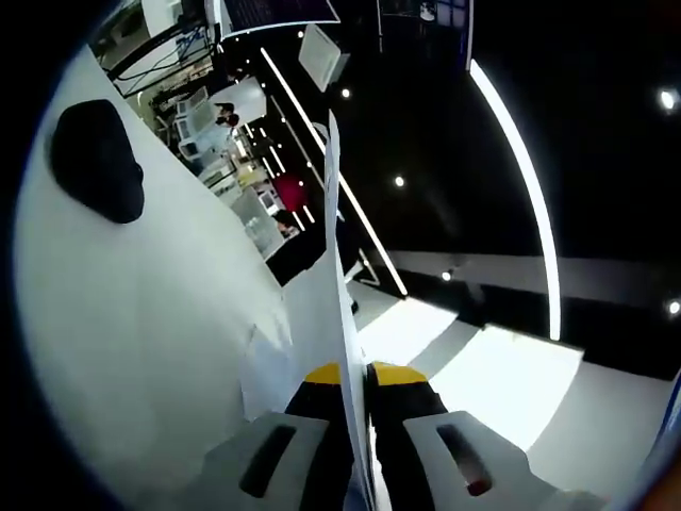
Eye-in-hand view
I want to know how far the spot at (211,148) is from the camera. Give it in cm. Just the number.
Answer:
219.6
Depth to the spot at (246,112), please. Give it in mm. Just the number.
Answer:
4916
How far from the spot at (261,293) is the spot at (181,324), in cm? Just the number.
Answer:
38.3
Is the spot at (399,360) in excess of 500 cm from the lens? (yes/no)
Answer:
No
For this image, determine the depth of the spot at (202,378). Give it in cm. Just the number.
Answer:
9.7
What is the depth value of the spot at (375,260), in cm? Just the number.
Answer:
578.8
